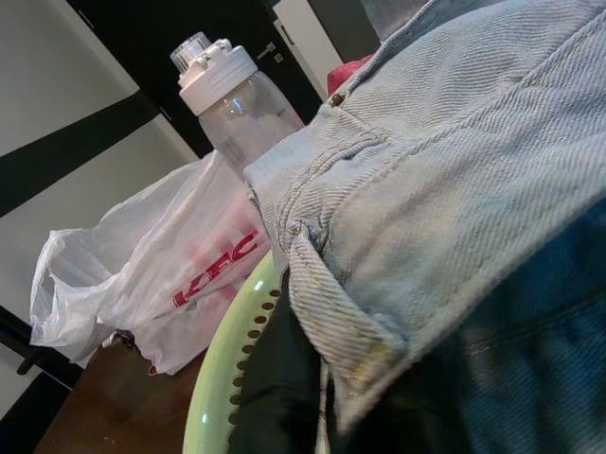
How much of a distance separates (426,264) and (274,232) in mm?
42

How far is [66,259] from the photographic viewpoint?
47.3 cm

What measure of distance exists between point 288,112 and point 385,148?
238 millimetres

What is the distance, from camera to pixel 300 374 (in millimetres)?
62

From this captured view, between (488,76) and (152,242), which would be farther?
(152,242)

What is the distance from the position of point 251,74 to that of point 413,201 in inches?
10.03

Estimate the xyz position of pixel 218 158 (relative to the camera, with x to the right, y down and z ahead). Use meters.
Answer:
(-0.081, -0.061, 0.355)

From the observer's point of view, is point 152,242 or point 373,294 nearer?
point 373,294

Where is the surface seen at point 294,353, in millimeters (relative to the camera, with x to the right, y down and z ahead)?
(-2, 21, 64)

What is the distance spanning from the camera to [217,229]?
37.7 cm

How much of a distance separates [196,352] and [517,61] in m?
0.396

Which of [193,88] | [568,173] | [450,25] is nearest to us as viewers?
[568,173]

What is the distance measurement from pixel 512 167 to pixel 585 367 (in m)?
0.056

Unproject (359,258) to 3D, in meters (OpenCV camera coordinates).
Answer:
(0.009, 0.005, 0.063)

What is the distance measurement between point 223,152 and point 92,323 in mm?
239

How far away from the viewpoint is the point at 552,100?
0.062 meters

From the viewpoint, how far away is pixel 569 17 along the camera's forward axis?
68 millimetres

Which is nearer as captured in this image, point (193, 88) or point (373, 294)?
point (373, 294)

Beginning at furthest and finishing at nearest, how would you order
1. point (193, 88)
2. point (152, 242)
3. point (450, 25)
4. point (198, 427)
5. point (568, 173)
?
point (152, 242)
point (193, 88)
point (198, 427)
point (450, 25)
point (568, 173)

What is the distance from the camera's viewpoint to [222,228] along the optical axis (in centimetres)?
37.8

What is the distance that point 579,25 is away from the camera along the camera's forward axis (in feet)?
0.218

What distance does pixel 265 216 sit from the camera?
0.313 ft

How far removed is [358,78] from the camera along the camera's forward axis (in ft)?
0.346
